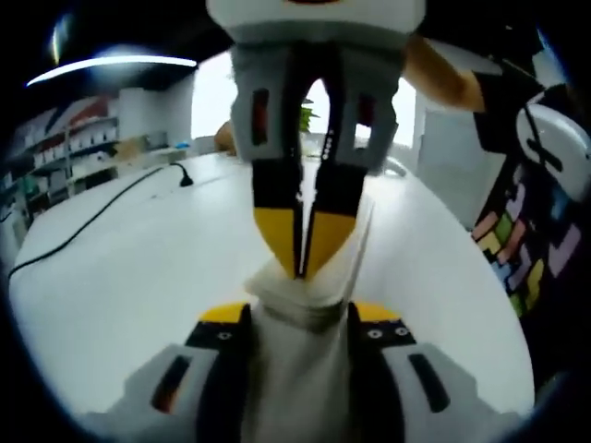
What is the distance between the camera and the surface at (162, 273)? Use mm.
137 mm.
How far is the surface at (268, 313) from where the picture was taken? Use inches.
Around 5 in.
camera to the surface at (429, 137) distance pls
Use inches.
It's 65 in away.
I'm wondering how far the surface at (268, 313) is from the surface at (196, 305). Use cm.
Looks like 5 cm.
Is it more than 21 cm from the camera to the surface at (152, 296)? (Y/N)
N.
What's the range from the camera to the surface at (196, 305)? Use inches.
Roughly 5 in from the viewpoint.
